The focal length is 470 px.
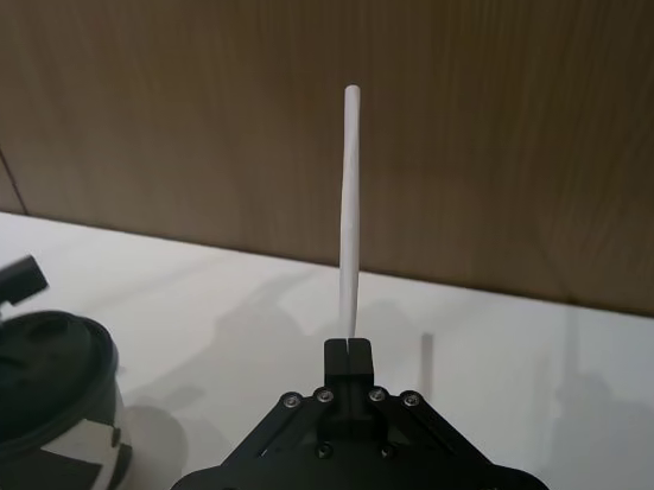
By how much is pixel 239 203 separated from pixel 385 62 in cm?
20.1

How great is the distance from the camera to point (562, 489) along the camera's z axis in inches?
10.73

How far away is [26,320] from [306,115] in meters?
0.253

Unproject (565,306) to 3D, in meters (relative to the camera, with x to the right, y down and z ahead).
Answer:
(0.201, 0.052, 0.397)

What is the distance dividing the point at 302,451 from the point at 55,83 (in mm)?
486

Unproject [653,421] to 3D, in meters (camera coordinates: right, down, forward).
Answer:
(0.213, 0.115, 0.307)

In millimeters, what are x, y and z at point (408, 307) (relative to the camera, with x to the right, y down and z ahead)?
(71, 55, 407)

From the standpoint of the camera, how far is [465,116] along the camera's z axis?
34.8 cm

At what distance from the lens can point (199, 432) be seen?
31.2 cm

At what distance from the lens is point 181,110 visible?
428 millimetres

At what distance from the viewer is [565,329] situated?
1.233 ft

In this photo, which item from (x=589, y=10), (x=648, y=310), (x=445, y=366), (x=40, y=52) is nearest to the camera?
(x=589, y=10)

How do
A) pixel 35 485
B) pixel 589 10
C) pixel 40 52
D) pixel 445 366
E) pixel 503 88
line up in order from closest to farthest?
pixel 35 485, pixel 589 10, pixel 503 88, pixel 445 366, pixel 40 52

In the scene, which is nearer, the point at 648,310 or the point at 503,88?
the point at 503,88

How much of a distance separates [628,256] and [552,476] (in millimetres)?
185

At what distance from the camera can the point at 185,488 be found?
105mm

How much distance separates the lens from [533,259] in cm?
39.3

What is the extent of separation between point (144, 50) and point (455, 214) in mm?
307

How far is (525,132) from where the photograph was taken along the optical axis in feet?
1.117

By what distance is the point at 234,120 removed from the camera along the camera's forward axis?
1.362 ft

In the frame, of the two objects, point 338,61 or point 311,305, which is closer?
point 338,61

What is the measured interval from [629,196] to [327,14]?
0.258m

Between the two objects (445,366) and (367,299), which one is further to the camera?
(367,299)
